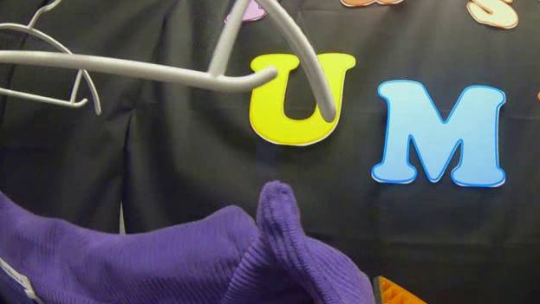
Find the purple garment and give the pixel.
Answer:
(159,274)

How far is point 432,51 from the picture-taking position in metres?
0.61

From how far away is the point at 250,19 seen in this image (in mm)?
873

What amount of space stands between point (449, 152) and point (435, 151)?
0.119 ft

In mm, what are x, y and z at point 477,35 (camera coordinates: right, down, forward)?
(543, -384, 551)

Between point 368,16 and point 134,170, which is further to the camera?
point 134,170

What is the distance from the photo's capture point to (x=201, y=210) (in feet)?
3.01

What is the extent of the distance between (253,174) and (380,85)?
45.8 cm

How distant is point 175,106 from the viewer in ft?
3.13

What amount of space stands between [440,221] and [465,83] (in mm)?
422

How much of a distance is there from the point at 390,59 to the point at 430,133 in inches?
10.22

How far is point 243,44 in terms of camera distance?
87.7 cm

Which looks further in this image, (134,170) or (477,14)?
(134,170)

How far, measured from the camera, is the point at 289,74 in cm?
79.6

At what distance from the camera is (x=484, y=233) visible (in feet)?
1.74

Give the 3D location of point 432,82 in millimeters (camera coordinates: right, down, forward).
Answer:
(408, -210, 606)

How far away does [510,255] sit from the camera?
1.598 ft
